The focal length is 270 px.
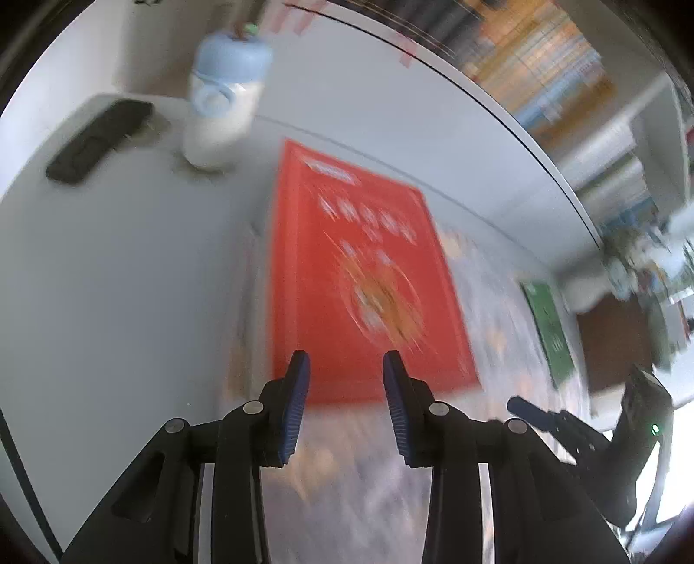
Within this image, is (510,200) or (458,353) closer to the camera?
(458,353)

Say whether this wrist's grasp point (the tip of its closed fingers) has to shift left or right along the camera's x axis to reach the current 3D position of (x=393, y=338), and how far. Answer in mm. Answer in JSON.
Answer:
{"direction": "right", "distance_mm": 33}

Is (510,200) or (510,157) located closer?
(510,157)

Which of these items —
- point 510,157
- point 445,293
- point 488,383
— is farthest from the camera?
point 510,157

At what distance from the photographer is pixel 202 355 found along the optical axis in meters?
0.165

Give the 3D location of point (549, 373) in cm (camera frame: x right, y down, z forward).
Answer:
(37.7, 15.4, 36.7)

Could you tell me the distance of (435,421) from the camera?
0.072 meters

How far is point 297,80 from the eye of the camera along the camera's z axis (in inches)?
10.22

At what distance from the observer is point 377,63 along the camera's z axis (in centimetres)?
23.7

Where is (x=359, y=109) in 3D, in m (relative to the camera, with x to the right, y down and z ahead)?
(0.021, -0.241, 0.300)

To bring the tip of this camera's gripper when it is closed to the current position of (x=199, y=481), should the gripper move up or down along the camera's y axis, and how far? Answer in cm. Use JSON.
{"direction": "down", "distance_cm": 2.2}

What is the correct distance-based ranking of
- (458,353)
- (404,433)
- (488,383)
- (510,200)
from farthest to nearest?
(510,200) → (488,383) → (458,353) → (404,433)

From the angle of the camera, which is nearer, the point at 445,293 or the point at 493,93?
the point at 445,293

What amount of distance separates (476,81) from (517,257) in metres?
0.369

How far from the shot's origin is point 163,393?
141 mm

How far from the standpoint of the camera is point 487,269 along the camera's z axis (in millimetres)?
387

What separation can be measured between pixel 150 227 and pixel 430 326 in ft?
0.813

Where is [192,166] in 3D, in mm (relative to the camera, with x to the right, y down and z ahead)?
(-160, -129, 228)

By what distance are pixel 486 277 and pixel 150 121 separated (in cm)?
52.9

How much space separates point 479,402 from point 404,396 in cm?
23.5

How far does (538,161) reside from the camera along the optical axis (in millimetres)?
325

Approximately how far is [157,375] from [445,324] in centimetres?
22.1

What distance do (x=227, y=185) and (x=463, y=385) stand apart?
280mm

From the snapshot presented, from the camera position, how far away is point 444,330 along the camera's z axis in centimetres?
20.1

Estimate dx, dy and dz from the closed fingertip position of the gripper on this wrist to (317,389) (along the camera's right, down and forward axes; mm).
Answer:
(-14, 18, 5)

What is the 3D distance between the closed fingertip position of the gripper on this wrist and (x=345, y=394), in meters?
0.026

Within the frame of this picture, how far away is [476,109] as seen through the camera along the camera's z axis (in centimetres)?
27.4
